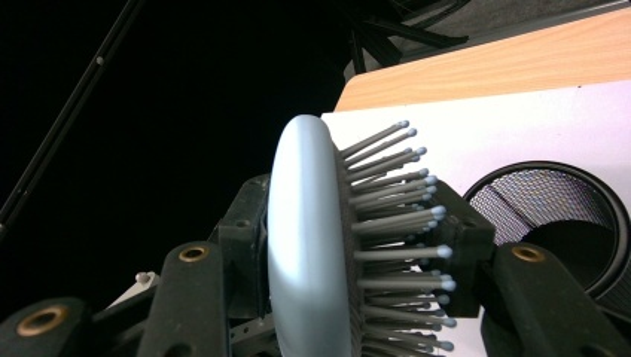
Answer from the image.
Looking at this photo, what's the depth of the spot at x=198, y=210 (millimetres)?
1189 mm
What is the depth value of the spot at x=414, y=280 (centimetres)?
7.6 cm
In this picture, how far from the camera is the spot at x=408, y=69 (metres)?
0.520 m
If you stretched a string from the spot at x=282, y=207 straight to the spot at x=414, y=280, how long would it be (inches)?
1.4 in
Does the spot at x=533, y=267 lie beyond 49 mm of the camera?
yes
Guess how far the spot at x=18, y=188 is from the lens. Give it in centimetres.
87.3 cm
